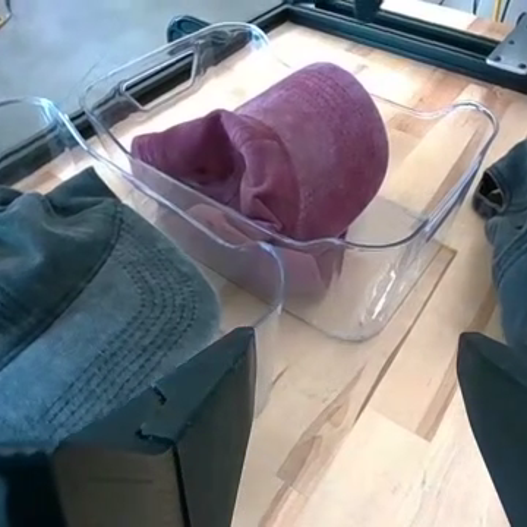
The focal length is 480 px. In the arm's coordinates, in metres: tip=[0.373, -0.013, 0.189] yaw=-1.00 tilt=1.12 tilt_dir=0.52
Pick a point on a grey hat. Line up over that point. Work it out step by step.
Grey hat: pixel (9, 308)
Where the gripper would land: below the picture
Offset right in the picture ≈ -0.150 m
Offset up in the picture ≈ 0.082 m
Picture right, in the arm's axes = (cos(yaw), sin(yaw)) = (cos(-1.00), sin(-1.00)) = (0.540, -0.841)
Picture up, in the arm's axes = (-sin(yaw), cos(yaw)) = (0.841, 0.540)
Move = offset right * picture right + offset up * picture up = -0.150 * (0.540, -0.841) + 0.082 * (0.841, 0.540) = (-0.012, 0.170) m
Target = tip + move = (0.373, -0.013) + (-0.012, 0.170) = (0.361, 0.157) m
Distance to move = sqrt((-0.012)^2 + 0.170^2) = 0.170 m
Already lined up (within 0.02 m)? 0.170 >= 0.02, so no
